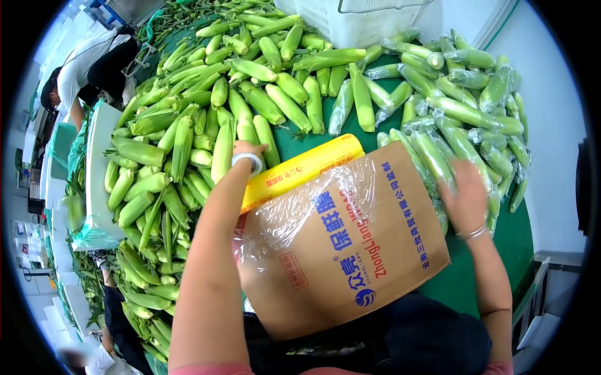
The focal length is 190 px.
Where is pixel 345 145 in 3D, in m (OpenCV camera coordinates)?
(0.123, -0.111, 0.482)

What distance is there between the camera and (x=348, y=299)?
0.318 m

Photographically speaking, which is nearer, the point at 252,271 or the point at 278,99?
the point at 252,271

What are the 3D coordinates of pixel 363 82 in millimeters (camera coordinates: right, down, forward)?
(201, -324, 504)

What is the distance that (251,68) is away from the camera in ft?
1.785

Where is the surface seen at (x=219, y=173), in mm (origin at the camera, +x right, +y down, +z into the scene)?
(-218, -40, 498)

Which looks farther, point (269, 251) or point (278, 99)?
point (278, 99)

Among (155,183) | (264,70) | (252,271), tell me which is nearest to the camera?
(252,271)

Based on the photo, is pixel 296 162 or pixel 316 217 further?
pixel 296 162

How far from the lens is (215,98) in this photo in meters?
0.552

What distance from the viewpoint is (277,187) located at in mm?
460

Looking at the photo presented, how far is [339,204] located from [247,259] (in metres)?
0.209

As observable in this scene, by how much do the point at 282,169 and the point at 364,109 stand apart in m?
0.311

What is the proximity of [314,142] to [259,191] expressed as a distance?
0.810ft

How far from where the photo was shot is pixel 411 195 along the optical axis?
1.091ft

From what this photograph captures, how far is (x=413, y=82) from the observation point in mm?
472

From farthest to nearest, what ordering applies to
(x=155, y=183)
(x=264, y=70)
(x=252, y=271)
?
(x=264, y=70) > (x=155, y=183) > (x=252, y=271)

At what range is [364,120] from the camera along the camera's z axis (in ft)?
1.750

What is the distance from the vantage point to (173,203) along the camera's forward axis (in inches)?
20.17

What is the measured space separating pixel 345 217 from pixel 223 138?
1.309ft

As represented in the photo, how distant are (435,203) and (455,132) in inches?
7.51

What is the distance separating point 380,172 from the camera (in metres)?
0.347

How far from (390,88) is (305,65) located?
32.4 centimetres
